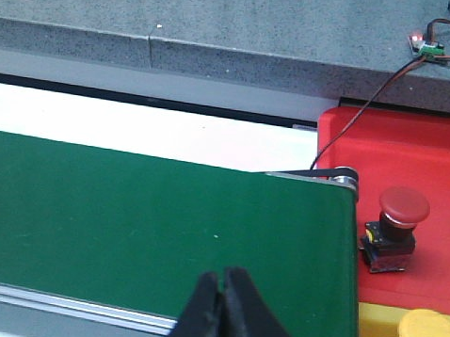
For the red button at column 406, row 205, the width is four centimetres.
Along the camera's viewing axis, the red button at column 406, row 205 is thirty-seven centimetres out.
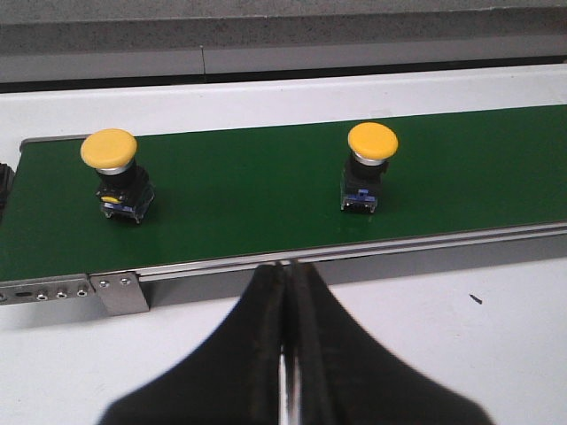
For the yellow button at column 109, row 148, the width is four centimetres.
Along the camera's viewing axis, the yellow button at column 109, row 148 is thirty-one centimetres out.
